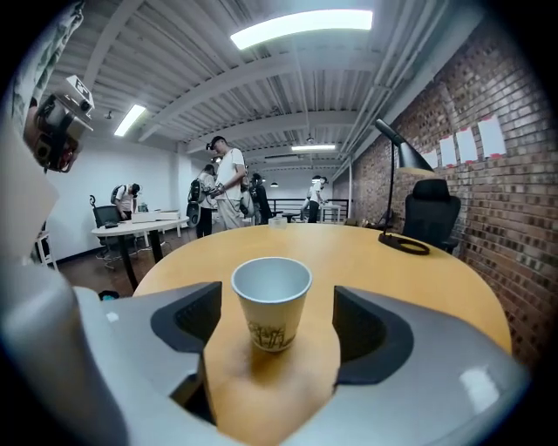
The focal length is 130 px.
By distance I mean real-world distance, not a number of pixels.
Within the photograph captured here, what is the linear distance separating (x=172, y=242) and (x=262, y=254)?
3210 mm

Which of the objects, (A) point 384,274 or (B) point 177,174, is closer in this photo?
(A) point 384,274

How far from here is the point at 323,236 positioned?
0.558 metres

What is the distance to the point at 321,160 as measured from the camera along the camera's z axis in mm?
4571

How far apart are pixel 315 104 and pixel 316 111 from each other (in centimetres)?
20.2

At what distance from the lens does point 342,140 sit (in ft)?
11.809

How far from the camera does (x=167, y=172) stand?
3119 millimetres

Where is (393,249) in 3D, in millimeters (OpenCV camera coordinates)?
(389, 93, 356)

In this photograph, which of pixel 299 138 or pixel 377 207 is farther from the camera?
pixel 299 138

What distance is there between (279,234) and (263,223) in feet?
3.909

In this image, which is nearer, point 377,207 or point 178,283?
point 178,283

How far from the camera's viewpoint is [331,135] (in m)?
3.355

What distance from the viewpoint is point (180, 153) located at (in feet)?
10.718

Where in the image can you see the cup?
(271,300)

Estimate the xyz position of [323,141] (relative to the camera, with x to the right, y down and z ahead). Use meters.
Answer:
(1.465, -2.661, 3.823)

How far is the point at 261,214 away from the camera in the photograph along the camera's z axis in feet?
5.800

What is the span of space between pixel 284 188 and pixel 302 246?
15.019ft

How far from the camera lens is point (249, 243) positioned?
47.1 centimetres
